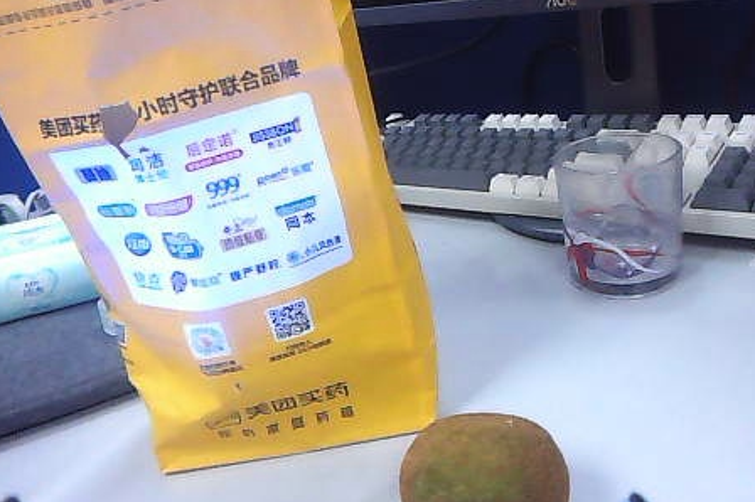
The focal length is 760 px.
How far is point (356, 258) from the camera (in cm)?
36.3
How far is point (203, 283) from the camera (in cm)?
34.9
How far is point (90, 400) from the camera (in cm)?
48.7
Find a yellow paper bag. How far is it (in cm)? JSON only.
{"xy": [164, 56], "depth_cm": 30.6}
